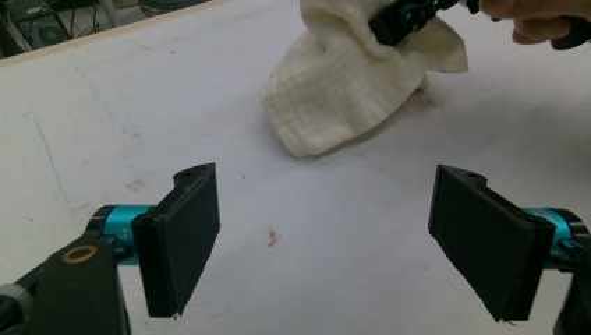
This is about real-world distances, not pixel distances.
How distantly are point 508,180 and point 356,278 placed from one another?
13.4 centimetres

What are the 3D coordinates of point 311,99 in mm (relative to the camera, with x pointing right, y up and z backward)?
(12, 51, -226)

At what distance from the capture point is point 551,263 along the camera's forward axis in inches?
2.78

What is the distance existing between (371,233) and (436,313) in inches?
2.08

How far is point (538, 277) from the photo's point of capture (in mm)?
67

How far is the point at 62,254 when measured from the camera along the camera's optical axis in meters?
0.06

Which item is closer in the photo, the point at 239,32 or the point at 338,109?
the point at 338,109

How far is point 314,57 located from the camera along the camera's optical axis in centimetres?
22.7

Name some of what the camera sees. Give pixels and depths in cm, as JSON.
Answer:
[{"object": "cloth", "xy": [342, 91], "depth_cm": 22.4}]

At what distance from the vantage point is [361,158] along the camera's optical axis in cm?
22.7

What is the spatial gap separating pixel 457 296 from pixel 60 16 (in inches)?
66.86

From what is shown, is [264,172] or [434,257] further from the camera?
[264,172]

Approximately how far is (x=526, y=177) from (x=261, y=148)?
192 mm

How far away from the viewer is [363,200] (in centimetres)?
20.1

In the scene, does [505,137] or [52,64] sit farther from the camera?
[52,64]

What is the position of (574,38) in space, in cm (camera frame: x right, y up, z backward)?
(19.9, 9.2, -21.5)

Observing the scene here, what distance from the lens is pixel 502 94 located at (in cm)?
27.8

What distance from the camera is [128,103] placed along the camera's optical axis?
0.920 feet
